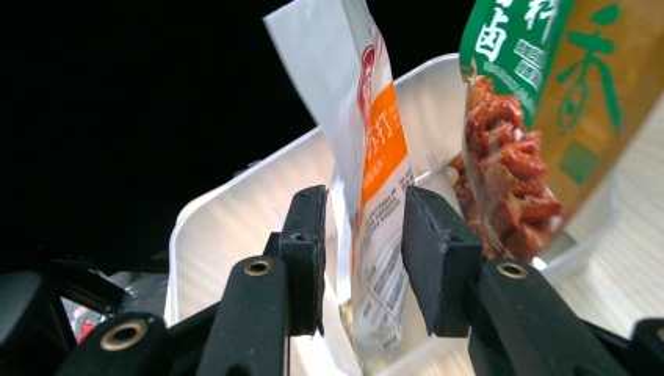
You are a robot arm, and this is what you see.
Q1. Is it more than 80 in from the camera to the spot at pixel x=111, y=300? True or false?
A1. False

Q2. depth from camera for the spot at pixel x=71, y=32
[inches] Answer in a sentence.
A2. The estimated depth of the spot at pixel x=71, y=32 from the camera is 27.9 in.

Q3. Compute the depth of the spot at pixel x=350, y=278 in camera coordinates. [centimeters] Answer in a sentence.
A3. From the viewpoint of this photo, the spot at pixel x=350, y=278 is 14.2 cm away.

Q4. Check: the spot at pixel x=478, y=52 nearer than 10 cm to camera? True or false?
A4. False

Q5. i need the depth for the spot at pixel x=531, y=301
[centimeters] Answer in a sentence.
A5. In camera coordinates, the spot at pixel x=531, y=301 has a depth of 5.9 cm.

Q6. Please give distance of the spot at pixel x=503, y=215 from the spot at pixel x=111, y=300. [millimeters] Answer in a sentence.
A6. In the real scene, the spot at pixel x=503, y=215 and the spot at pixel x=111, y=300 are separated by 1385 mm, point to point.

